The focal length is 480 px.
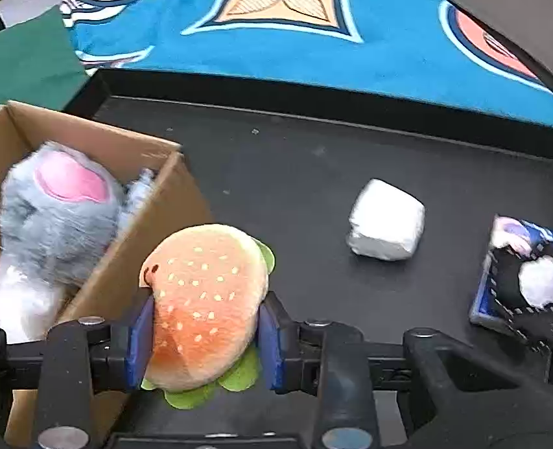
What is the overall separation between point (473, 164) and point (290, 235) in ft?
0.478

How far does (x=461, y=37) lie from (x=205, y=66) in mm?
254

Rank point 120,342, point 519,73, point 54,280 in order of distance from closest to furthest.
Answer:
point 120,342 → point 54,280 → point 519,73

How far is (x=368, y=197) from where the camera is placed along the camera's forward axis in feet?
0.995

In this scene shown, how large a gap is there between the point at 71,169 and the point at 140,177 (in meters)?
0.048

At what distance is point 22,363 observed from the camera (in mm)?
81

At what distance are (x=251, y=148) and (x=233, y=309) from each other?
262 millimetres

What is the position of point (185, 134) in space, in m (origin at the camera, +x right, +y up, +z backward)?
(-0.075, 0.074, -0.390)

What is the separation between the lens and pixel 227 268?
0.423 feet

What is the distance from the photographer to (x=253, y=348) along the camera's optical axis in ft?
0.419

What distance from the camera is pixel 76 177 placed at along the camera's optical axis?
0.271 metres

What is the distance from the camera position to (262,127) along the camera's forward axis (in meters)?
0.383

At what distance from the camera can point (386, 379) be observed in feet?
0.306

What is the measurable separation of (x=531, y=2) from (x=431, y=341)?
0.599 meters

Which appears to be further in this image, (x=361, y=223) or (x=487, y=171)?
(x=487, y=171)

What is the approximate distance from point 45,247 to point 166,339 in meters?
0.171

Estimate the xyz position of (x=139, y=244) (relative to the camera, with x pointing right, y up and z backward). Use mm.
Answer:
(-66, -10, -226)

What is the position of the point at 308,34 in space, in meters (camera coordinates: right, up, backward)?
(0.036, 0.187, -0.455)

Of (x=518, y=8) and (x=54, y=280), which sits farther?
(x=518, y=8)

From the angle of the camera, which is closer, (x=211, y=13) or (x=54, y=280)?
(x=54, y=280)

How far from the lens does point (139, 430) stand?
0.848 feet

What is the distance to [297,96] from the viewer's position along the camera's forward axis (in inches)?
14.49

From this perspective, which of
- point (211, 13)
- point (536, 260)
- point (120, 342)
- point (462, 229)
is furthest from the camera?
point (211, 13)
